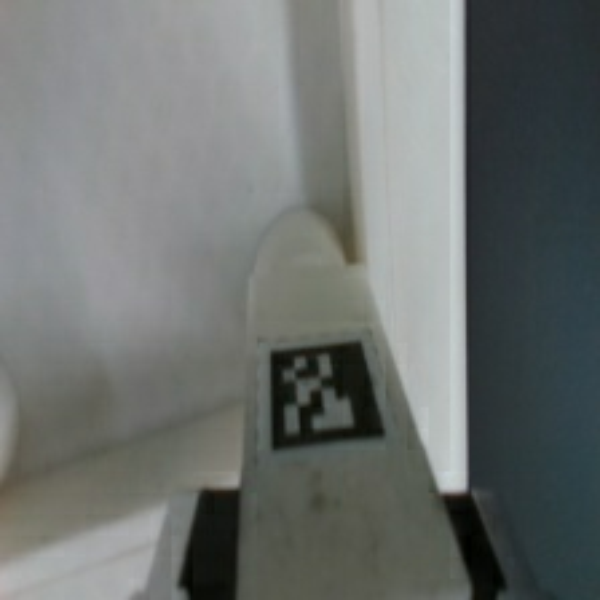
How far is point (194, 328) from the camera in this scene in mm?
143

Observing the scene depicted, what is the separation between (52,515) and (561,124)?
0.182 m

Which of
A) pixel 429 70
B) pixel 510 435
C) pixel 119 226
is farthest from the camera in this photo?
pixel 510 435

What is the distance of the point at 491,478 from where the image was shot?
0.172 m

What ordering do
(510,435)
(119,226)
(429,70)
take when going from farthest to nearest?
(510,435)
(119,226)
(429,70)

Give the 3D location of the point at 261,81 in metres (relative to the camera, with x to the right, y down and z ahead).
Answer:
(-0.013, -0.036, 0.128)

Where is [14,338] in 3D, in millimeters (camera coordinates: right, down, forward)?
(-95, 8, 139)

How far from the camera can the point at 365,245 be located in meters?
0.117

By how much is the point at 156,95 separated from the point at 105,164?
2.0cm

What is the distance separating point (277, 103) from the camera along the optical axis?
0.130m

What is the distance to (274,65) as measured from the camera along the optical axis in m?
0.127

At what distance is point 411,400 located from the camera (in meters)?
0.127

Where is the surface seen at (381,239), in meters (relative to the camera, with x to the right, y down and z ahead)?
(0.021, -0.009, 0.116)

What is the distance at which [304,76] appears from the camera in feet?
0.422

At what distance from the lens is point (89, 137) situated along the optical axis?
12.7cm

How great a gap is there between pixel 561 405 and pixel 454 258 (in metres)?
0.082

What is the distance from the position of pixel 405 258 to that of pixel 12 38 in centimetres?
11.7

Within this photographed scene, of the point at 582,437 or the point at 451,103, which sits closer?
the point at 451,103

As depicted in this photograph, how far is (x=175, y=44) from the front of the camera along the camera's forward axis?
123 mm

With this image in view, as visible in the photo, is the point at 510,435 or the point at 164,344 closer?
the point at 164,344

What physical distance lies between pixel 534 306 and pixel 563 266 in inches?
0.50

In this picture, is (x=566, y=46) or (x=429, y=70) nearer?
(x=429, y=70)

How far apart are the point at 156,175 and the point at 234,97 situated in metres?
0.028
